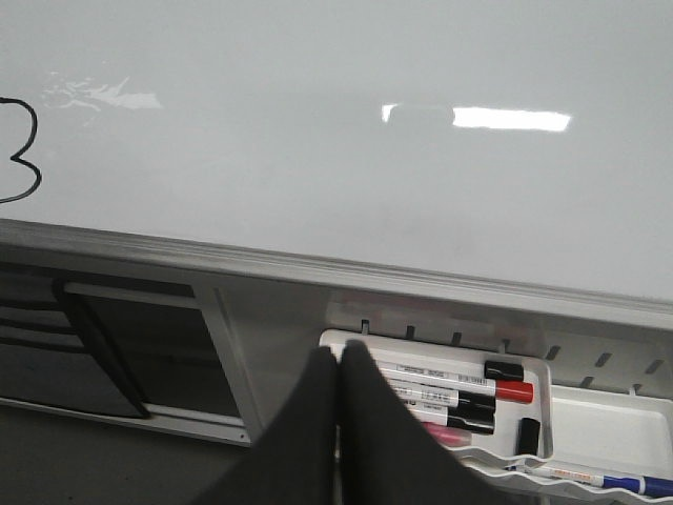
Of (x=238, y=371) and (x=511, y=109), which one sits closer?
(x=511, y=109)

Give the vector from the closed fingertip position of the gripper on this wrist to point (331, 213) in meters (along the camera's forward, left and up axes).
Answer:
(0.216, 0.007, 0.050)

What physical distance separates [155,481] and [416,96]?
1027 mm

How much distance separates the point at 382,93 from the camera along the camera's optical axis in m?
0.311

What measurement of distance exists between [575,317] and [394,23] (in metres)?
0.209

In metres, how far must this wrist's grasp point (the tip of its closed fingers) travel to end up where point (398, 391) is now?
0.343

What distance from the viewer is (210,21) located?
1.040ft

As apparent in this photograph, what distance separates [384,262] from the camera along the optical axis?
336 mm

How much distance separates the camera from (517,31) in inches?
11.42

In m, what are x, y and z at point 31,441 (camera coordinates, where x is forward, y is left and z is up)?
(1.108, 0.662, -0.427)

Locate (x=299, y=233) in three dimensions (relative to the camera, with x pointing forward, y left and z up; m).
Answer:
(0.341, 0.028, 0.006)

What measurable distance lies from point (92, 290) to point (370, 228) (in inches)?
11.65

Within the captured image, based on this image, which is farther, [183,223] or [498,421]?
[498,421]

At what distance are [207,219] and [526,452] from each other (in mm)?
305

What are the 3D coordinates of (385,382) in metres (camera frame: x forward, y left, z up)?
(0.095, -0.008, -0.026)

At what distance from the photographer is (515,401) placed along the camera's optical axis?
0.439 metres

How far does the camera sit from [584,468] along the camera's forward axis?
1.364 ft

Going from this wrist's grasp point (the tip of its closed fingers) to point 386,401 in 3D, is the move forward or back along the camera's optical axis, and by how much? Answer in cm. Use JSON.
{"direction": "back", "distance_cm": 3.0}

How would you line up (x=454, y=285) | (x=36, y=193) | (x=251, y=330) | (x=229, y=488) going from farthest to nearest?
(x=251, y=330), (x=36, y=193), (x=454, y=285), (x=229, y=488)

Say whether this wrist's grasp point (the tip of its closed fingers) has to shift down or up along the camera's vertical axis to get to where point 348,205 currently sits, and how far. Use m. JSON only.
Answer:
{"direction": "up", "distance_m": 0.055}

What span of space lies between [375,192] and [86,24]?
21.2 cm

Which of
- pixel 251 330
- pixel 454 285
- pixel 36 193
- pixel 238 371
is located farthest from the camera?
pixel 238 371

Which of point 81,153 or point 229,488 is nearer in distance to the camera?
point 229,488

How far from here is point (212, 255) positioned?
0.352 meters

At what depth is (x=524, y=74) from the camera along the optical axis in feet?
0.969

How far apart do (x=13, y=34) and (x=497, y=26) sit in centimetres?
30.8

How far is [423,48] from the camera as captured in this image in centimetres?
30.1
